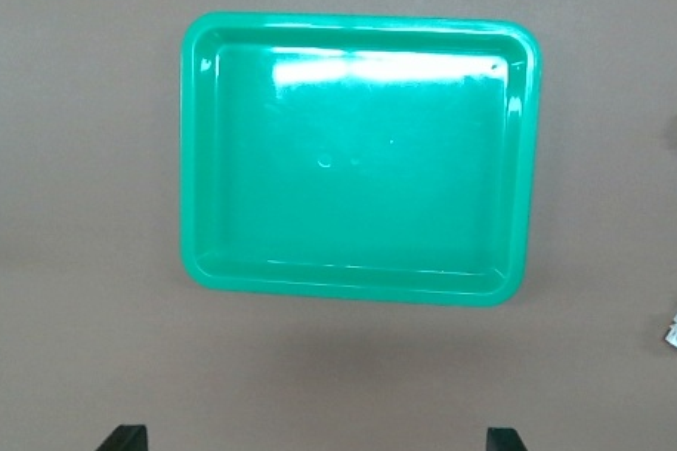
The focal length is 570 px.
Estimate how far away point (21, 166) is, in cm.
58.7
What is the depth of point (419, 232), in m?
0.566
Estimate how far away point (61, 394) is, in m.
0.621
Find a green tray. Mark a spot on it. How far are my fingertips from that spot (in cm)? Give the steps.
Where the fingertips would meet: at (318, 440), depth ≈ 16.4 cm
Green tray: at (359, 158), depth ≈ 56.0 cm
Forward = object depth - fingertip depth = 56.0 - 16.4 = 39.6 cm
Right of the fingertips ≈ 1.5 cm
Down from the fingertips ≈ -12.5 cm
Straight-line distance = √(forward² + right² + down²) = √(39.6² + 1.5² + (-12.5)²) = 41.6 cm
